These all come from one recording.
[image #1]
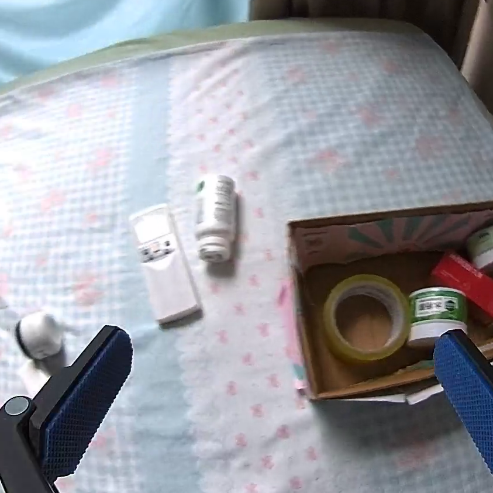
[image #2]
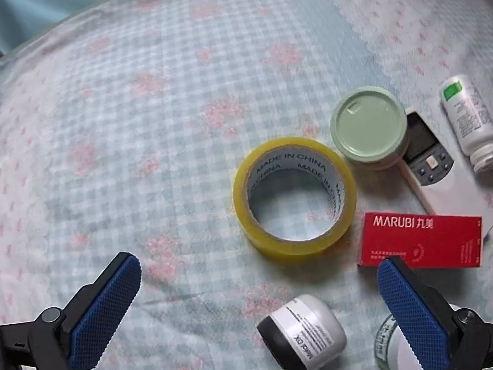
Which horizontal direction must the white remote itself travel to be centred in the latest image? Left
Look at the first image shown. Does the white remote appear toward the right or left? Left
